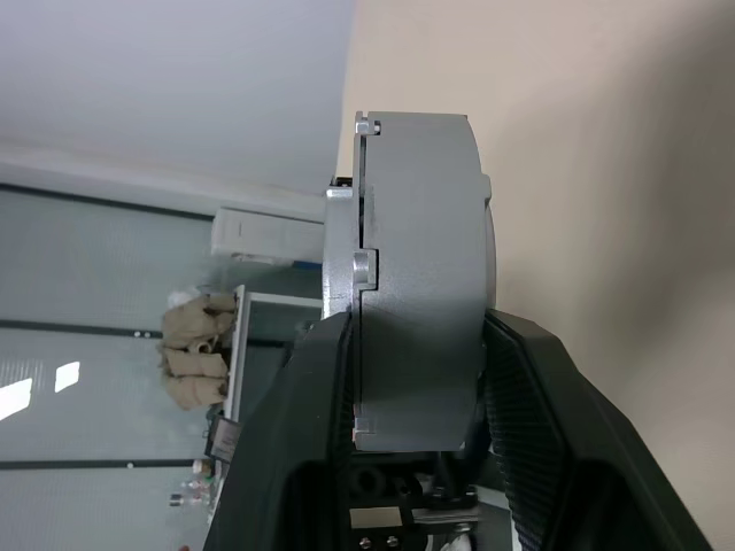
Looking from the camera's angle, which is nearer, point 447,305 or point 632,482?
point 632,482

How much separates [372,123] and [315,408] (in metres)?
0.070

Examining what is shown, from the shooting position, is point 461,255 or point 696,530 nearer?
point 696,530

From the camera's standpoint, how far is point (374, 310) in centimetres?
9.1

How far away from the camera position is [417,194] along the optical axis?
0.318ft

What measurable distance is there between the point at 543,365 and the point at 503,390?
0.013 metres

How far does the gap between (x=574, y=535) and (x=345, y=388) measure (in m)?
0.039

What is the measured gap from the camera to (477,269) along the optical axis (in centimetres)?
9.1

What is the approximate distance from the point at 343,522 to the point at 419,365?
3.6cm

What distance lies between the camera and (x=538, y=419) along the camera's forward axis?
6.7cm

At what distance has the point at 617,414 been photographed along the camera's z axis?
0.215 ft

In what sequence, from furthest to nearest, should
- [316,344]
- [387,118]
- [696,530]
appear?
[387,118], [316,344], [696,530]

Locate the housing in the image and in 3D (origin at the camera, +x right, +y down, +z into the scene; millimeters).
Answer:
[418, 277], at (11, 0, 91)

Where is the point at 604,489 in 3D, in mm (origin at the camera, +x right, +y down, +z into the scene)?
(33, 29, 60)

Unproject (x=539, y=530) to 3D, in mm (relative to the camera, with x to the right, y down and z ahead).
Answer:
(27, 39, 68)

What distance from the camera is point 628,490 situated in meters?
0.058

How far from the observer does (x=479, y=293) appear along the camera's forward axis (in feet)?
0.297

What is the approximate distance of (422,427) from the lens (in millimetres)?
99
